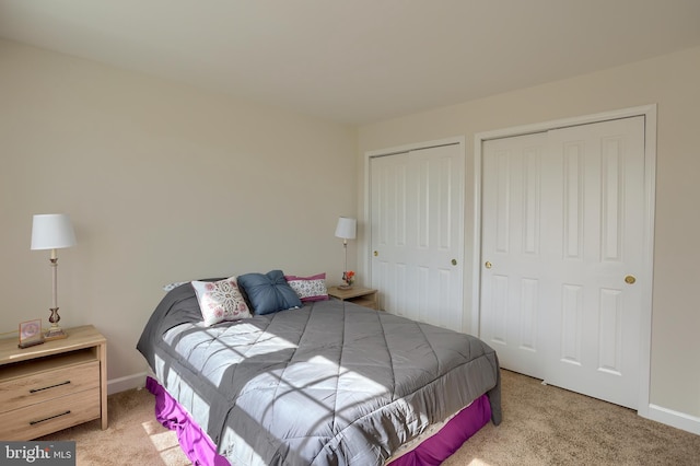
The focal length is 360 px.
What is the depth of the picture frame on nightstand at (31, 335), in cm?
214.6
